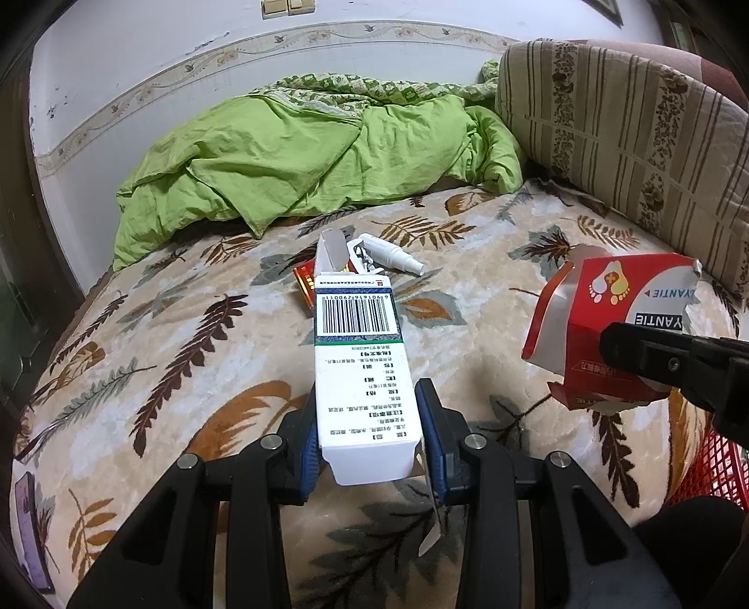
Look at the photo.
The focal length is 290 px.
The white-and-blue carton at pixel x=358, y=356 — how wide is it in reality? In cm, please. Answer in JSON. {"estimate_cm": 3.3}
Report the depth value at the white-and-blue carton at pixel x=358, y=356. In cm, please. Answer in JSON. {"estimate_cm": 10.3}
